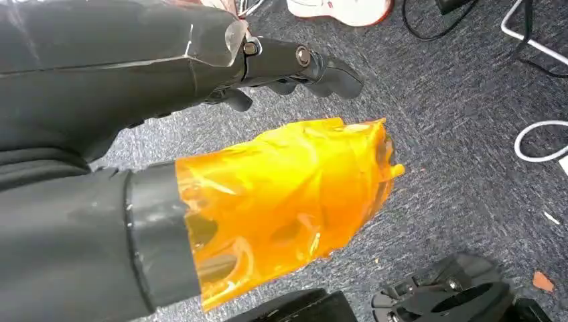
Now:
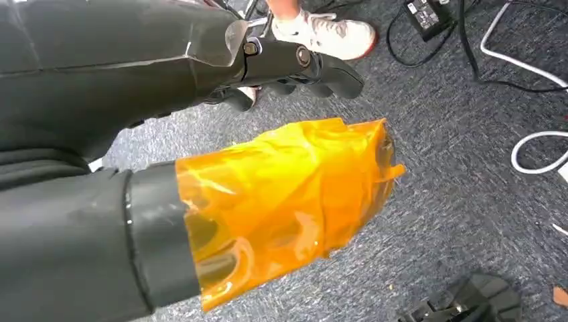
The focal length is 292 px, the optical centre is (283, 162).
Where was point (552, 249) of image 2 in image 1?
[540, 236]
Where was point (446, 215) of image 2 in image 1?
[440, 196]
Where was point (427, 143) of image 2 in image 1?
[431, 122]
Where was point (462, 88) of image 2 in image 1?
[475, 68]
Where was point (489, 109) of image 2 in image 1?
[500, 92]
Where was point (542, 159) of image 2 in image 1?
[545, 148]
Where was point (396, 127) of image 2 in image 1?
[401, 102]
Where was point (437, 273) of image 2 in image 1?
[424, 250]
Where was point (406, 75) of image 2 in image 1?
[418, 49]
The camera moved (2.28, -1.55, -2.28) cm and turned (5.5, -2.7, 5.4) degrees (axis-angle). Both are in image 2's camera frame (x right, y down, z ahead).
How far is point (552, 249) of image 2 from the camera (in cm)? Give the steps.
Match in image 1: (540, 236)
Lens distortion: small
Corrected for the turn = (540, 236) rotated by (-5.5, 2.7, -5.4) degrees = (581, 243)
Parallax in x = 581 - 552 = 29 px
Pixels from centre = 581 - 283 = 298 px
Depth = (focal length * move right - pixels from centre * move ahead) / parallax = (292 * 2.28 - 298 * (-2.28)) / 29 = (665.76 - (-679.44)) / 29 = 1345.2 / 29 = 46.4 cm
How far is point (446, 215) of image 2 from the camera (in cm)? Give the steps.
Match in image 1: (440, 196)
Lens distortion: small
Corrected for the turn = (440, 196) rotated by (-5.5, 2.7, -5.4) degrees = (465, 210)
Parallax in x = 465 - 446 = 19 px
Pixels from centre = 465 - 283 = 182 px
Depth = (focal length * move right - pixels from centre * move ahead) / parallax = (292 * 2.28 - 182 * (-2.28)) / 19 = (665.76 - (-414.96)) / 19 = 1080.72 / 19 = 56.9 cm
